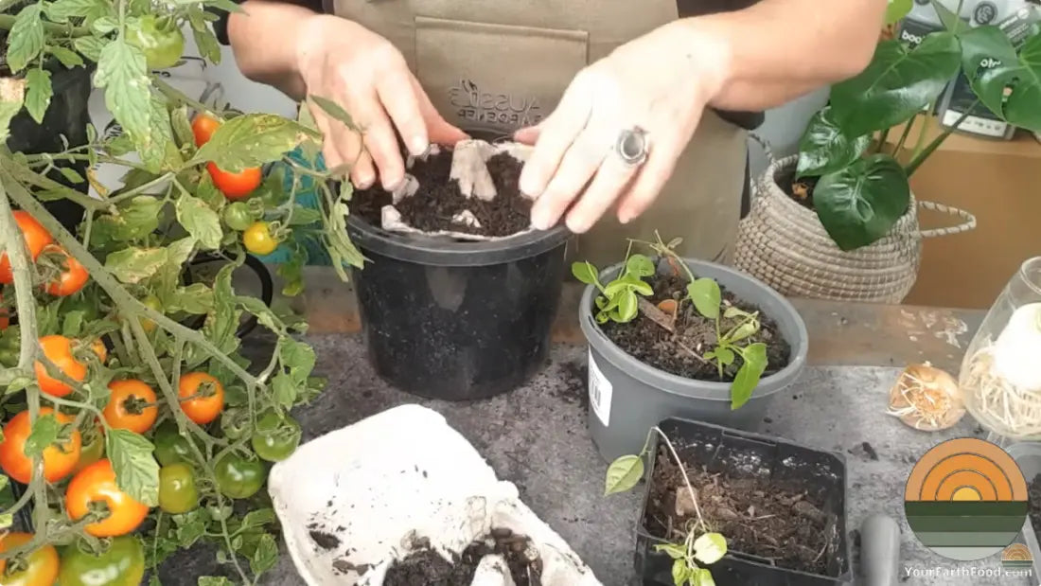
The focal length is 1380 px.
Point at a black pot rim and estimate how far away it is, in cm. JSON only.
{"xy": [453, 247], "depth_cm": 110.7}
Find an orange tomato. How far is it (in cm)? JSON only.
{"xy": [106, 493], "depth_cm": 93.6}
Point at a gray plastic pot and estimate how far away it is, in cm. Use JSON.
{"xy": [668, 393], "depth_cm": 110.6}
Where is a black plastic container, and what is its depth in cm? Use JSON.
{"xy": [458, 308], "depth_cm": 114.9}
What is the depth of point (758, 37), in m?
1.20
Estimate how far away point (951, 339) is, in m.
1.34
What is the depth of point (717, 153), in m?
1.36
